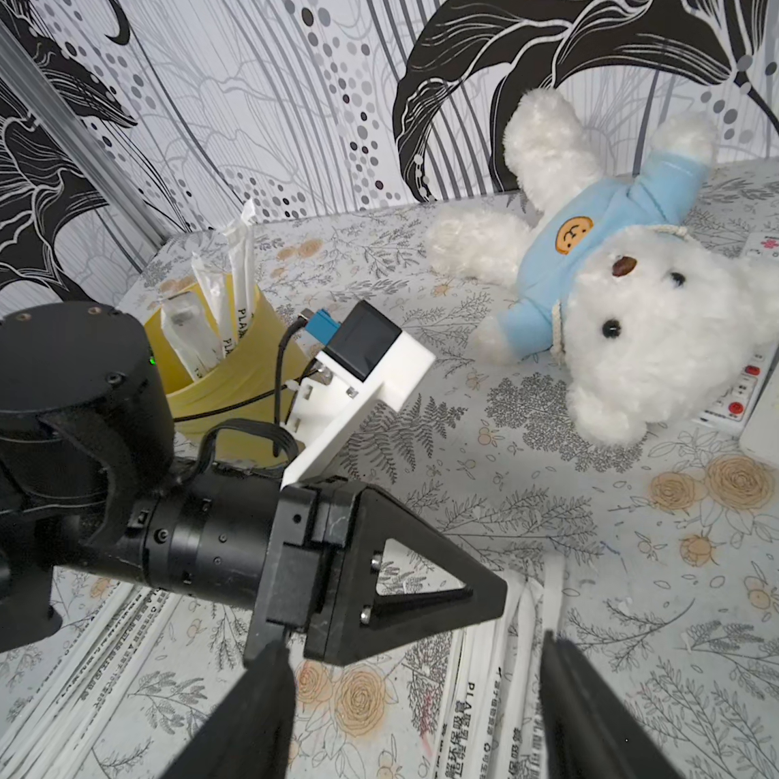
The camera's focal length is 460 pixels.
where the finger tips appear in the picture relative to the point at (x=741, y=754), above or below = Above
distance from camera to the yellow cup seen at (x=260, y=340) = 314mm
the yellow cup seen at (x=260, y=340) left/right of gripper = Left
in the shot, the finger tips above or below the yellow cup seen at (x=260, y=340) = Below
